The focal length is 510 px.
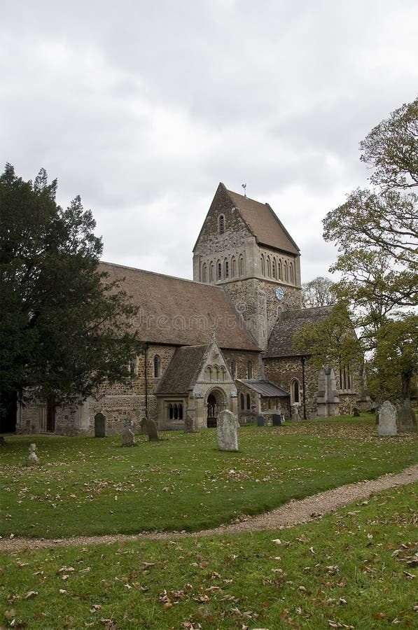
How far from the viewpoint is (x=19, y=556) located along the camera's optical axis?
7.41 metres

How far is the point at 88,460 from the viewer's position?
1551 cm

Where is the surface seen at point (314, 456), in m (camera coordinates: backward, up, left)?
(-15.52, -4.27, -3.20)

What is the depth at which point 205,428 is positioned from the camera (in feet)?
89.6

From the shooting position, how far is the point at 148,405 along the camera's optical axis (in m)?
29.5

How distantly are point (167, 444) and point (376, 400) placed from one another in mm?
22890

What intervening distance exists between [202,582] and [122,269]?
92.1 ft

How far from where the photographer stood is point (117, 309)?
22547mm

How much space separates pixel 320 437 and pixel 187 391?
10.1 m

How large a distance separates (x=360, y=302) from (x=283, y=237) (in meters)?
21.8

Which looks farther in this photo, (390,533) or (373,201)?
(373,201)

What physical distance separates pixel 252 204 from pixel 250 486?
35090 mm

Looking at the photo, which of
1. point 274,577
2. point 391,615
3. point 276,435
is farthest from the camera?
point 276,435

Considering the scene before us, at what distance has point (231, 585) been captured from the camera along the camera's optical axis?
20.1ft

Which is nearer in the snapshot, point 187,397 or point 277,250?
point 187,397

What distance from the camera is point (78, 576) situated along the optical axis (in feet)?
21.6

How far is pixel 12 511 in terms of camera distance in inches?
380

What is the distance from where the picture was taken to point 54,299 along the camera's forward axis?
64.5 ft

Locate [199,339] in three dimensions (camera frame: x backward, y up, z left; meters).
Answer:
(-33.41, -1.57, 0.64)

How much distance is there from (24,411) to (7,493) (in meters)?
19.8

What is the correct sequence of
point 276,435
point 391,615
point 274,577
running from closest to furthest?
point 391,615, point 274,577, point 276,435

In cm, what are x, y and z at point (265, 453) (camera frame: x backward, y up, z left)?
(-1592, -429, -176)

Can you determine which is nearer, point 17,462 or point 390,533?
point 390,533
